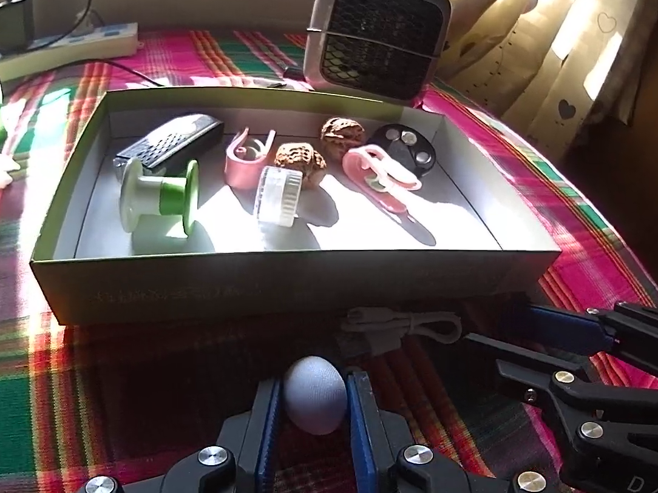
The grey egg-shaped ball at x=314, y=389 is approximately 2 centimetres in width.
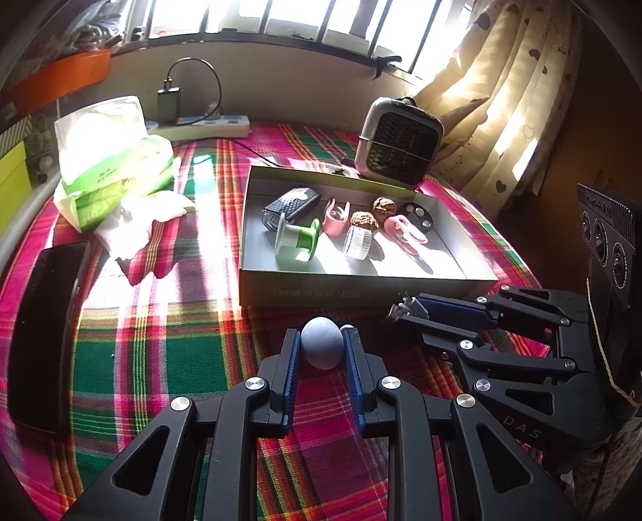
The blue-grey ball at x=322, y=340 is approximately 2 centimetres in width.
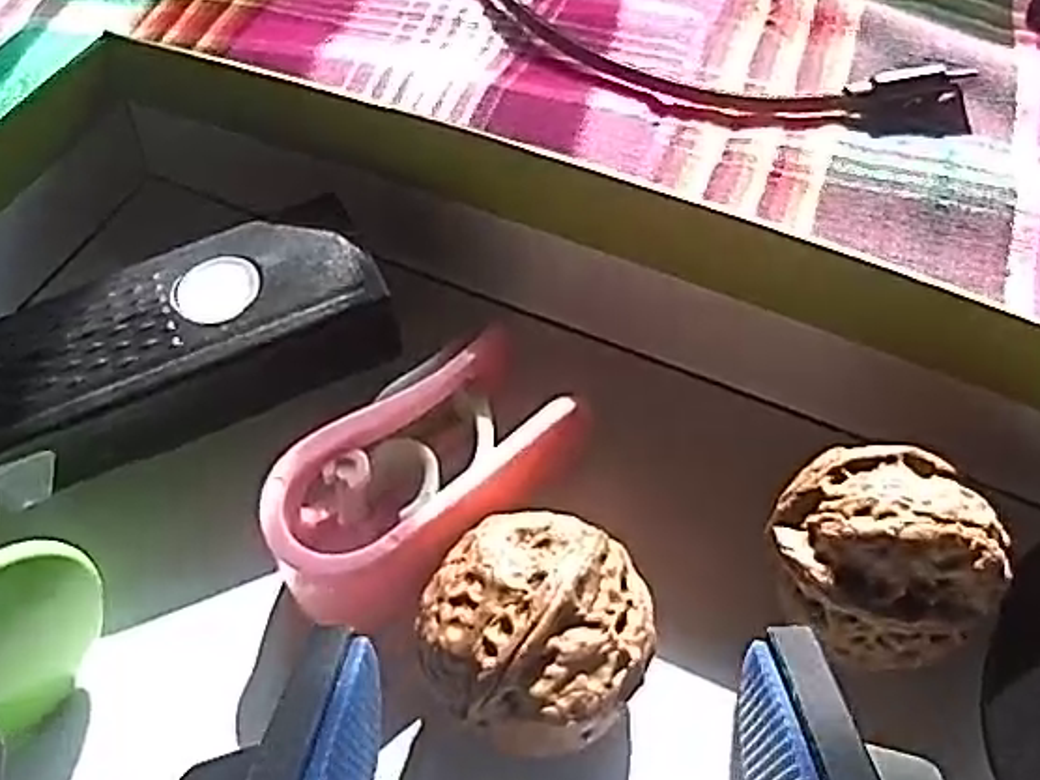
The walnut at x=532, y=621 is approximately 3 centimetres in width.
